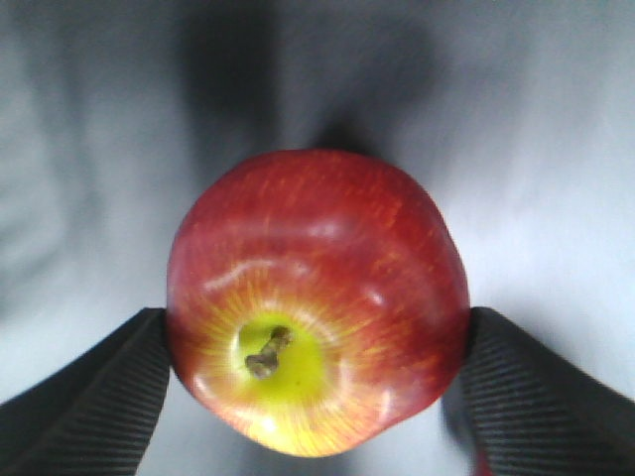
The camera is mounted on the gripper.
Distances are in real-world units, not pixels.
Question: how far away is the spot at pixel x=597, y=215 from the spot at pixel x=258, y=152
Answer: 122 millimetres.

Question: How far does the spot at pixel x=420, y=458 lie from the point of view of this shot?
Answer: 221 millimetres.

Question: How far away from the viewer does the spot at pixel x=477, y=337 sit?
Answer: 112 millimetres.

Question: I want to know how far the spot at pixel x=111, y=266 is from the spot at pixel x=420, y=458.
Answer: 158 millimetres.

Question: the depth at the spot at pixel x=258, y=152?
Answer: 181 millimetres.

Question: What is the true 3D distance from the spot at pixel x=477, y=337 to the spot at pixel x=591, y=159?
Answer: 92 millimetres.

